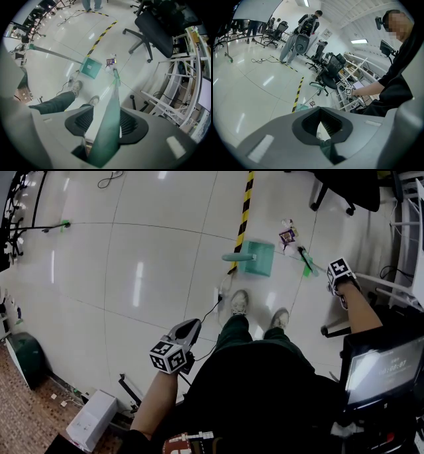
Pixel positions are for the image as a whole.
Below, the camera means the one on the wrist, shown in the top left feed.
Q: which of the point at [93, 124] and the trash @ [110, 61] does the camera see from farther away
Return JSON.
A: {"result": "point at [93, 124]"}
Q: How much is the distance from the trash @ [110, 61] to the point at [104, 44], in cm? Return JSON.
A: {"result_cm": 29.4}
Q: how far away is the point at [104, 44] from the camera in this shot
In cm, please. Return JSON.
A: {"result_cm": 62.5}
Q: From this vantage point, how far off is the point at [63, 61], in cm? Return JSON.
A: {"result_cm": 66.0}
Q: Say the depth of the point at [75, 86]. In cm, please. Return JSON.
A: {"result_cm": 67.1}
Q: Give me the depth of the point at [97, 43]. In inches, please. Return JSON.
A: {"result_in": 24.4}
